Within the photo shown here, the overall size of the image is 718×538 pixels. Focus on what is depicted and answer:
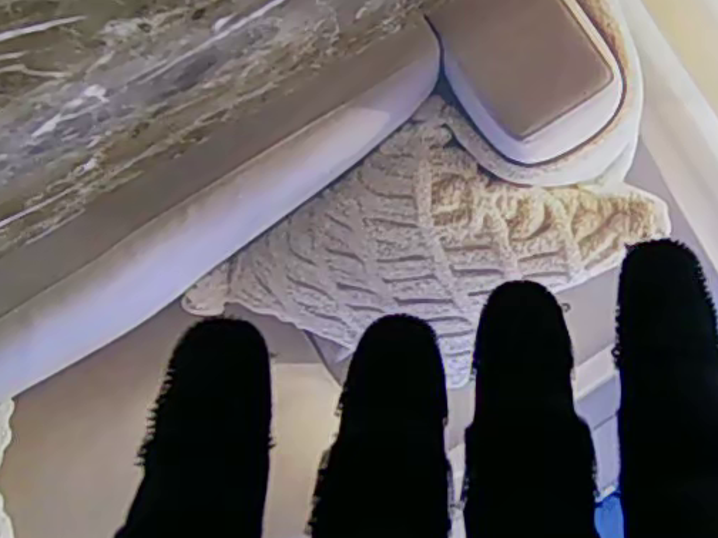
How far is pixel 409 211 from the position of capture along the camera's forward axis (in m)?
0.505

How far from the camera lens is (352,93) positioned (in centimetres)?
50.8

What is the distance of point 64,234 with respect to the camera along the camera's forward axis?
548 millimetres

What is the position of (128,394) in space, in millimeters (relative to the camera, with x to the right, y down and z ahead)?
(-144, 81, 540)

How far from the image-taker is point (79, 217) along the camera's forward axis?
1.796ft

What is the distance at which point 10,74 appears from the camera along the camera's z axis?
0.307 meters

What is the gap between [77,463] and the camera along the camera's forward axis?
53.6cm

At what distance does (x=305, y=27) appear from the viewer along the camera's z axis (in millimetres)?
413

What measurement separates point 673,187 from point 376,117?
197mm

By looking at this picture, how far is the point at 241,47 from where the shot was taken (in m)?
0.398

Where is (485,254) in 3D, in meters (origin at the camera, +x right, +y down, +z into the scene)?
(0.081, -0.010, 0.482)

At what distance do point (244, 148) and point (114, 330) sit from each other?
0.488ft

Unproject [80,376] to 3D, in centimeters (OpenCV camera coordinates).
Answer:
(-17.6, 7.0, 54.9)

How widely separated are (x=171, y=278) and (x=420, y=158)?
0.181m

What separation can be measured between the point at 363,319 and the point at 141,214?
160mm

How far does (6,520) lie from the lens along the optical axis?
0.535 m

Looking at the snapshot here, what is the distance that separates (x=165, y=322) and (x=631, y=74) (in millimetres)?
347

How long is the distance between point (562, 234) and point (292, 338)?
0.186 metres
